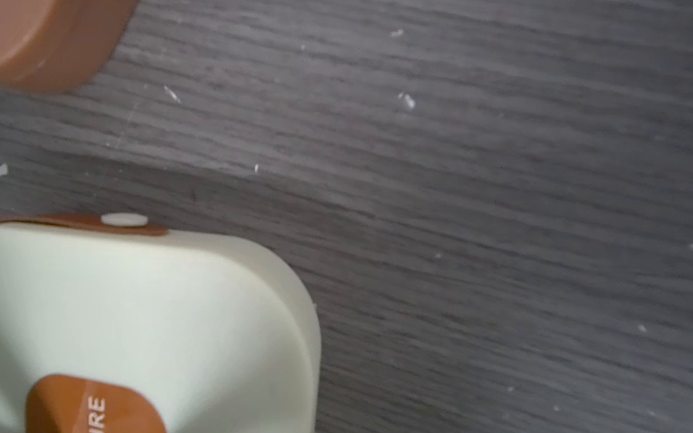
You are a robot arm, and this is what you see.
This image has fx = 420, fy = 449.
How far from the camera would you say point (524, 404) is? (in cm) -> Roughly 11 centimeters
Depth to point (477, 405), please. (in cm) -> Roughly 11 centimeters
How far off is point (92, 338) from whoever took this picture? (in cm) -> Roughly 8 centimeters
